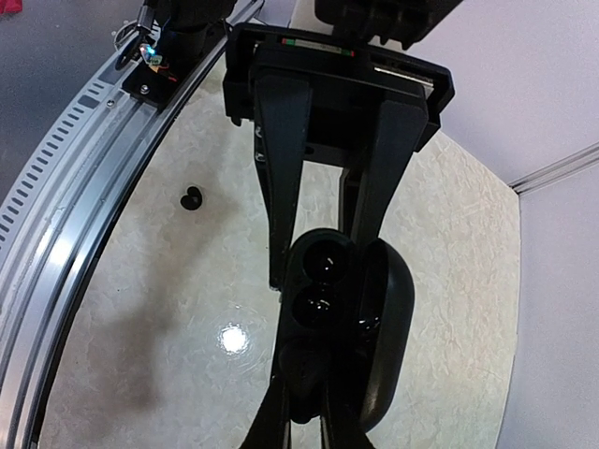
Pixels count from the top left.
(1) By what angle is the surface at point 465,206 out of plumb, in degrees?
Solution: 90
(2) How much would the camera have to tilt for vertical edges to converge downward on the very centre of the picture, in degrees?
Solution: 29
